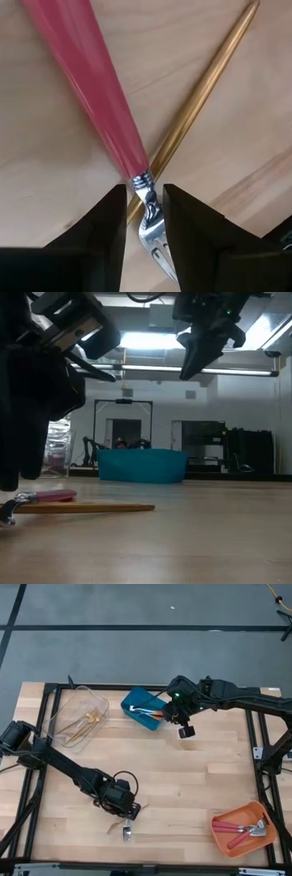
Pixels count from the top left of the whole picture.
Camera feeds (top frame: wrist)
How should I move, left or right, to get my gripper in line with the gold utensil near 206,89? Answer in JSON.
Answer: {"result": "right"}
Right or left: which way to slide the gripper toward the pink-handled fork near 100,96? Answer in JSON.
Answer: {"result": "left"}
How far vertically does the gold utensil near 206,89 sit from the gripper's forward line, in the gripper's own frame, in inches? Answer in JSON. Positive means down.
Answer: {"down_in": -1.5}
